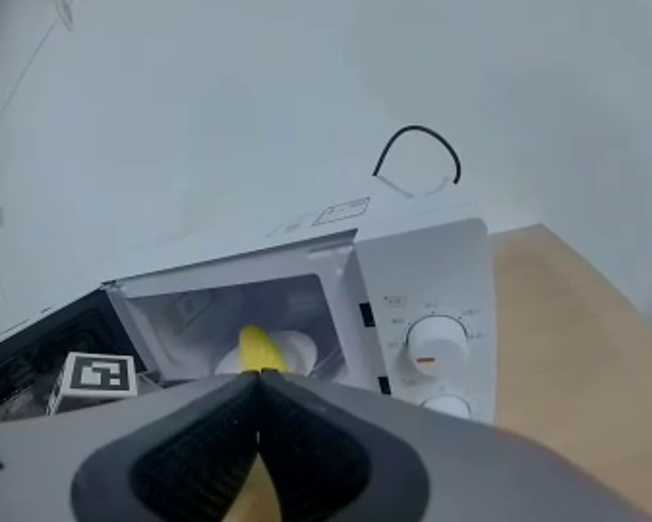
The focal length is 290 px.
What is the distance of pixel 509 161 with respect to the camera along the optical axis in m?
0.60

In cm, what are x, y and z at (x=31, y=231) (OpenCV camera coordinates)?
(-166.1, -12.2, 115.4)

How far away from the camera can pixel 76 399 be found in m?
0.17

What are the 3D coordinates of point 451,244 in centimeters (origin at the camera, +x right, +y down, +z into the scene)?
(7.1, -0.8, 16.4)

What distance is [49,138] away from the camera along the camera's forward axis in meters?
0.87

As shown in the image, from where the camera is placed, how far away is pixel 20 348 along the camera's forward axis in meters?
0.21

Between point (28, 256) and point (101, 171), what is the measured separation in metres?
1.15

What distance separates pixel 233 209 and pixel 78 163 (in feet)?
2.52

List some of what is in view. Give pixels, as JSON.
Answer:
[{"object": "corn", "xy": [260, 350]}]

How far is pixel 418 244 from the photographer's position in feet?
0.56

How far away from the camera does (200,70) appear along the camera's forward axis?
0.65 metres

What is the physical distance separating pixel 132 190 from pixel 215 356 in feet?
2.47

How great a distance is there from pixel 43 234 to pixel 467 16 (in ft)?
6.50

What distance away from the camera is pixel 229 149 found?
2.382 ft

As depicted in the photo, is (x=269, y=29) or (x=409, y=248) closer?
(x=409, y=248)

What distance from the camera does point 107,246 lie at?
3.276 ft

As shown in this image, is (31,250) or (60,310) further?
(31,250)

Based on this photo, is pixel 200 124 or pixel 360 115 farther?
pixel 200 124
